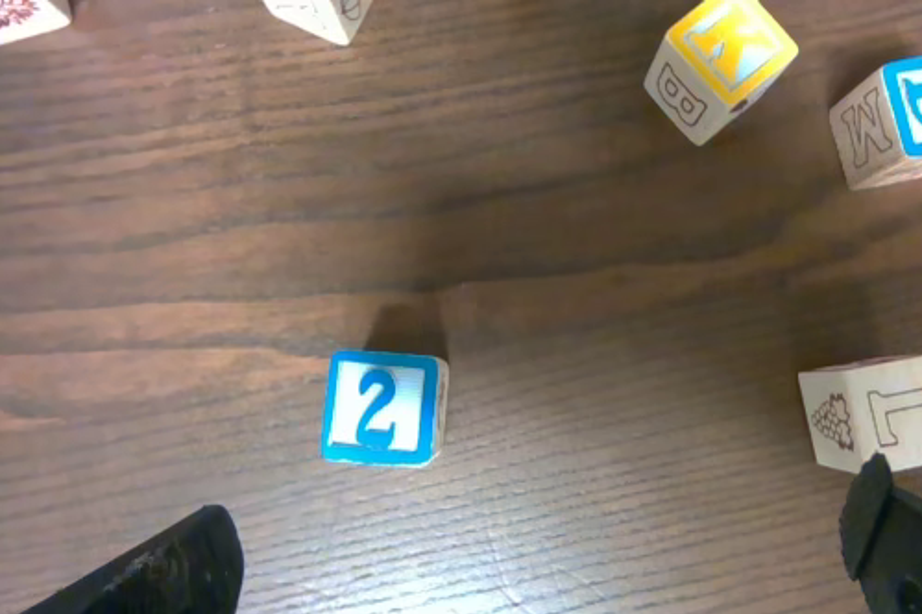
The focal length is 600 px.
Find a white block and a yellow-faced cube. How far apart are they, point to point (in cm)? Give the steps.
White block: at (878, 405), depth ≈ 16.9 cm
Yellow-faced cube: at (727, 49), depth ≈ 17.9 cm
Difference in the image plane ≈ 11.3 cm
Depth difference = 17.9 - 16.9 = 1.0 cm
Total distance = √(difference in the image plane² + depth difference²) = √(11.3² + 1.0²) = 11.3 cm
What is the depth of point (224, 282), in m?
0.195
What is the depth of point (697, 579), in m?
0.191
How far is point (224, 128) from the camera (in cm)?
20.0
